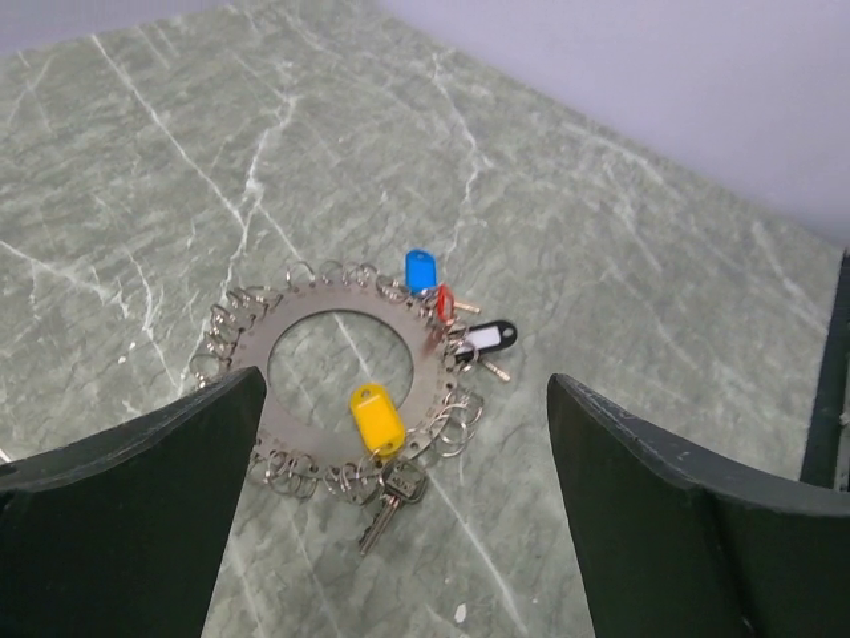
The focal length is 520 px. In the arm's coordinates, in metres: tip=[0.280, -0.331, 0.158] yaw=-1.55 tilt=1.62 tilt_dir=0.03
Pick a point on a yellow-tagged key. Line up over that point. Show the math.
Yellow-tagged key: pixel (379, 422)
Where the gripper would land: (358, 552)
Offset right in the image ≈ 0.004 m
Offset up in the image ≈ 0.064 m
Image right, in the arm's axes = (cos(yaw), sin(yaw)) = (cos(-1.55), sin(-1.55)) = (0.021, -1.000)
Image up, in the arm's axes = (-sin(yaw), cos(yaw)) = (1.000, 0.021)
Move = offset right · image right + offset up · image up = 0.004 · (0.021, -1.000) + 0.064 · (1.000, 0.021) = (0.064, -0.003) m
New position = tip + move = (0.280, -0.331) + (0.064, -0.003) = (0.344, -0.334) m
Distance to move = √(0.064² + (-0.003)²) = 0.064 m
Lined up to begin with (within 0.02 m)? 0.064 ≥ 0.02, so no
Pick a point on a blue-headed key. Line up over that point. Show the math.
Blue-headed key: pixel (420, 265)
Where the gripper would land: (358, 552)
Offset right in the image ≈ 0.025 m
Offset up in the image ≈ 0.198 m
Image right, in the arm's axes = (cos(yaw), sin(yaw)) = (cos(-1.55), sin(-1.55)) = (0.021, -1.000)
Image up, in the arm's axes = (-sin(yaw), cos(yaw)) = (1.000, 0.021)
Move = offset right · image right + offset up · image up = 0.025 · (0.021, -1.000) + 0.198 · (1.000, 0.021) = (0.199, -0.021) m
New position = tip + move = (0.280, -0.331) + (0.199, -0.021) = (0.479, -0.352) m
Distance to move = √(0.199² + (-0.021)²) = 0.200 m
Lined up to begin with (within 0.02 m)? 0.200 ≥ 0.02, so no
